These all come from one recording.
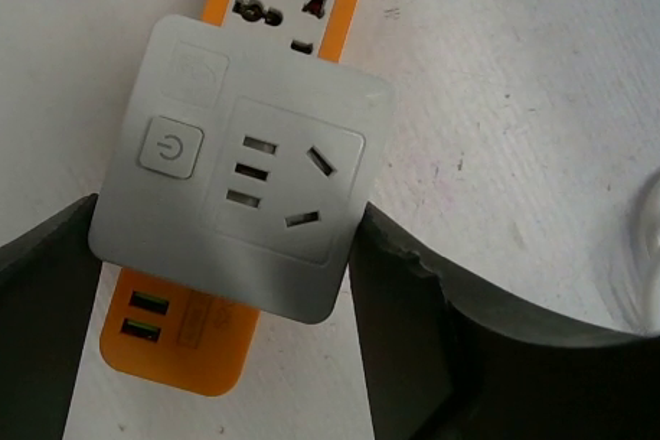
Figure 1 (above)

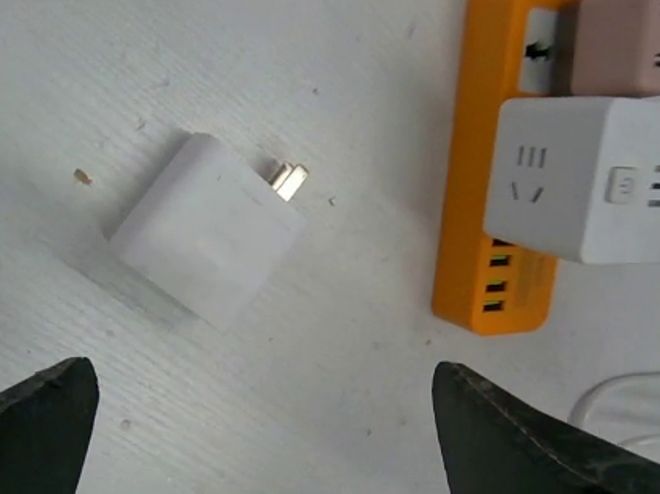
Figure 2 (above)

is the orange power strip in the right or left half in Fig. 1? left
